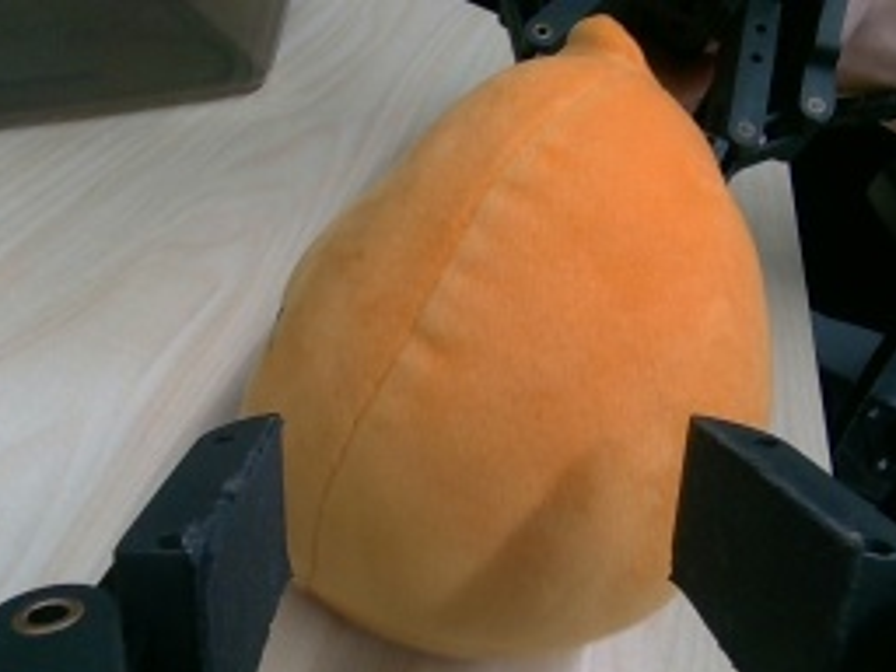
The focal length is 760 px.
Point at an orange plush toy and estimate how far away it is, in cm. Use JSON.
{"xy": [523, 316], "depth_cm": 14.4}
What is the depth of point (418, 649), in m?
0.17
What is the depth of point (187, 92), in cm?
31.4
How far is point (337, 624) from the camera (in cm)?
18.8
